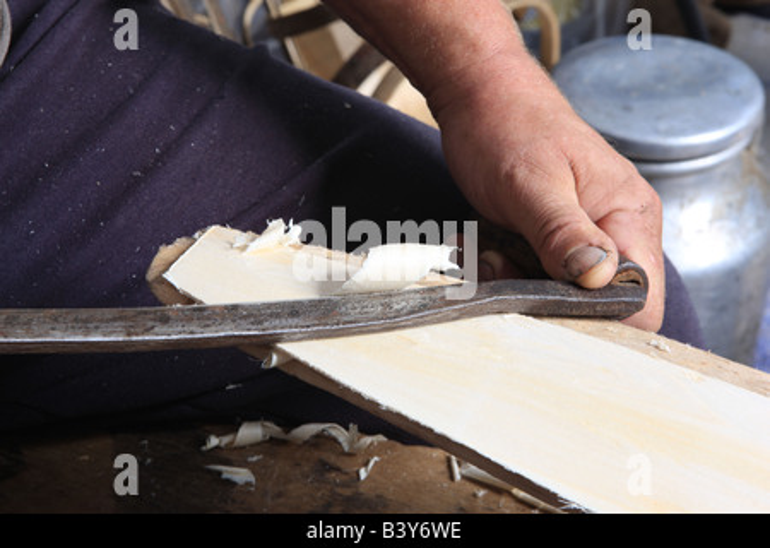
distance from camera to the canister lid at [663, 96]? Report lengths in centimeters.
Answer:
122.3 centimeters.
